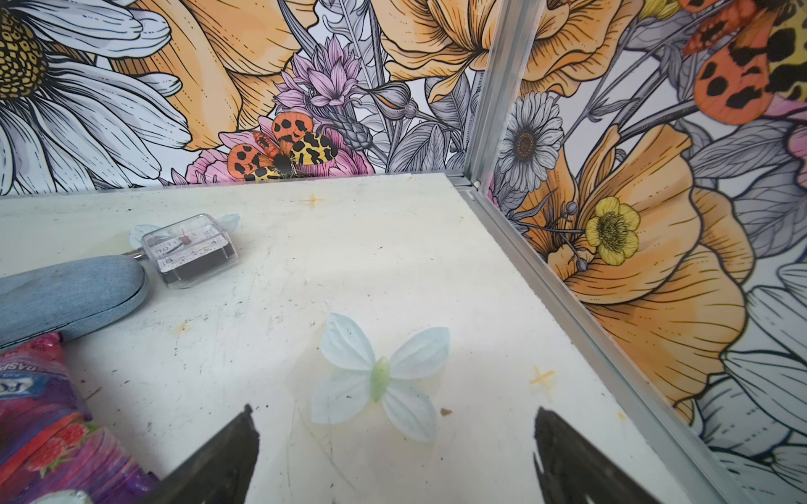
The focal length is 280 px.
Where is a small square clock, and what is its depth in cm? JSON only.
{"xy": [189, 251], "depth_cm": 24.5}
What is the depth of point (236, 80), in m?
0.341
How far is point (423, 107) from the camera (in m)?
0.418
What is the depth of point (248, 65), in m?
0.334
